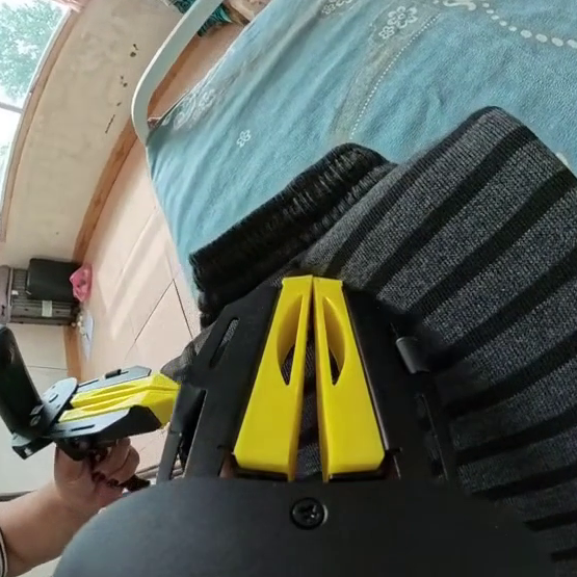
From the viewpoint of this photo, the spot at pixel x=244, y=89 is 394 millimetres away.
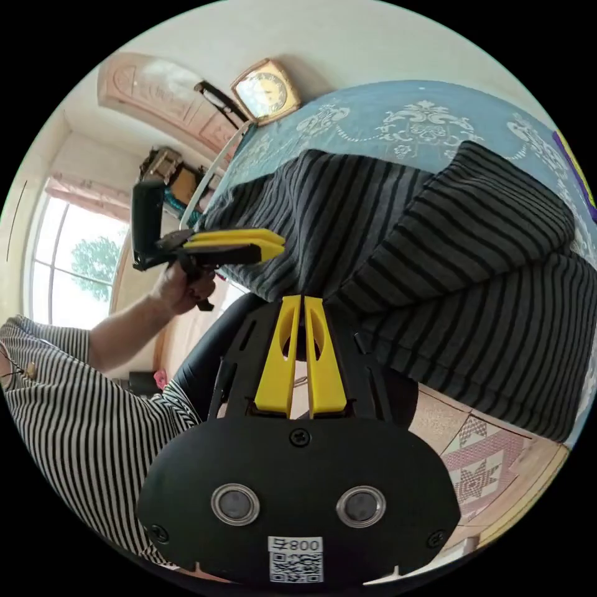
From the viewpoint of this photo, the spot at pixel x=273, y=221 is 426 millimetres away.
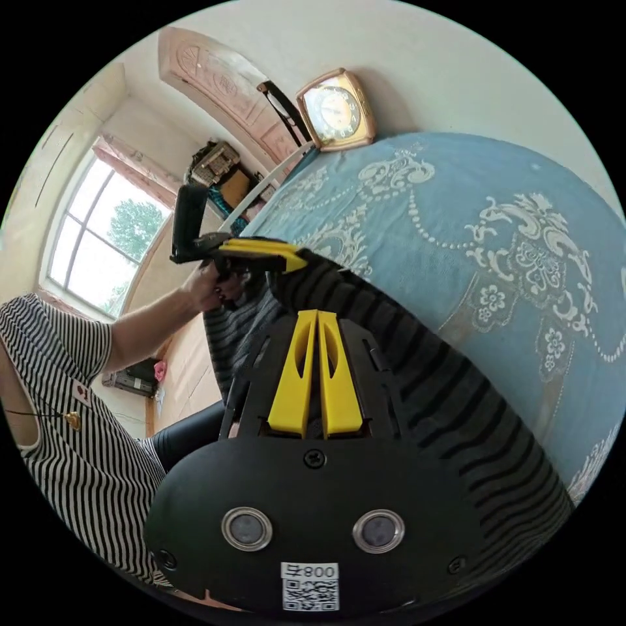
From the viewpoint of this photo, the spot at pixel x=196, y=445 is 325 millimetres away.
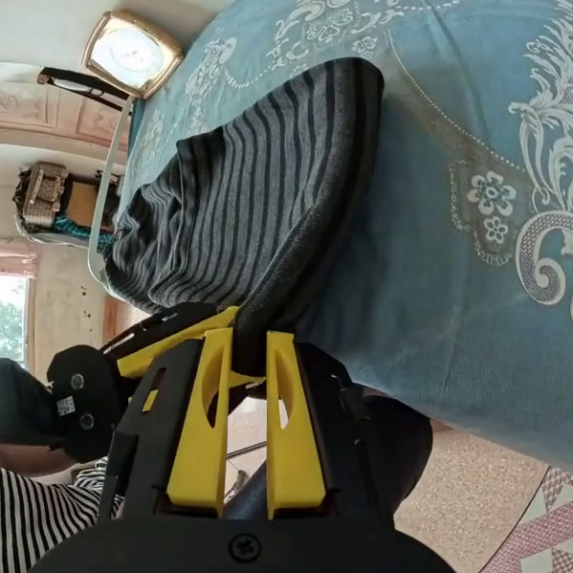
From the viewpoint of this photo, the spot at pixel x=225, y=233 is 395 millimetres away.
